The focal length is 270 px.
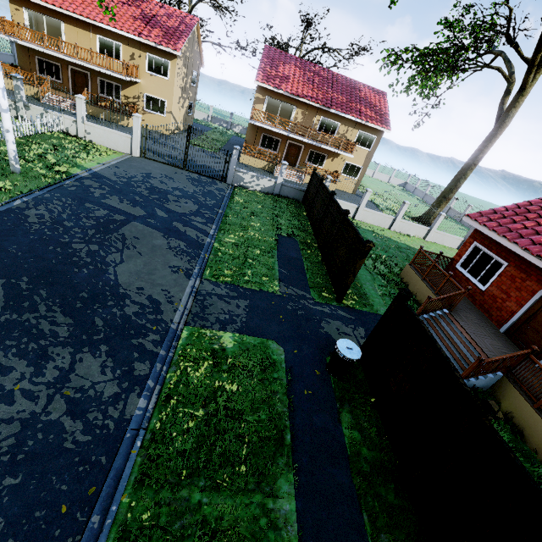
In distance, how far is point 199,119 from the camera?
4169 cm

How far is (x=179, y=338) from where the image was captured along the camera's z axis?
6.92 m

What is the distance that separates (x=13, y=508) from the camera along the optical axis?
3713mm

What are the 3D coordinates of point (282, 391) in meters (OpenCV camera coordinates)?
(0.27, 2.83, 6.36)

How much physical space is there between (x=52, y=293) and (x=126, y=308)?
1.79 meters

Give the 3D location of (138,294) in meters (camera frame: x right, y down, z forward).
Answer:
(-3.78, 0.66, 7.72)

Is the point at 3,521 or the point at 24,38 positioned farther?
the point at 24,38

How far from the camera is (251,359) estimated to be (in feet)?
22.6

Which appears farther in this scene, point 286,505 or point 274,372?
point 274,372

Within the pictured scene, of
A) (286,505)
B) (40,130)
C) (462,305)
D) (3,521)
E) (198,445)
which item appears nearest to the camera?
(3,521)

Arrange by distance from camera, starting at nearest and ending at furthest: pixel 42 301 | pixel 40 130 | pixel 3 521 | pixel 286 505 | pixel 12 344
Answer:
pixel 3 521, pixel 286 505, pixel 12 344, pixel 42 301, pixel 40 130

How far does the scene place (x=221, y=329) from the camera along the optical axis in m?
7.50

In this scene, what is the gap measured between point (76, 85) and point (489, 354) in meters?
35.0

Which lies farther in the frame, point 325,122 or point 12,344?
point 325,122

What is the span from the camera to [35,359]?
213 inches

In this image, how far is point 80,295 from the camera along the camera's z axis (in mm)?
7047

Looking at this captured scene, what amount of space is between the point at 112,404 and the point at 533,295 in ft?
43.4

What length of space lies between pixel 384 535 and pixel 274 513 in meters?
1.94

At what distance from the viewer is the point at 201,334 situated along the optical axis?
7.20 metres

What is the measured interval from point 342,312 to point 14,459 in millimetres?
8632

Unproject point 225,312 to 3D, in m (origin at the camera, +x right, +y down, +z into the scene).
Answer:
(-1.35, 1.25, 8.08)

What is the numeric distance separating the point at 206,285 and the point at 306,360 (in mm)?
3977

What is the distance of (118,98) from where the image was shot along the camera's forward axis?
2494 centimetres
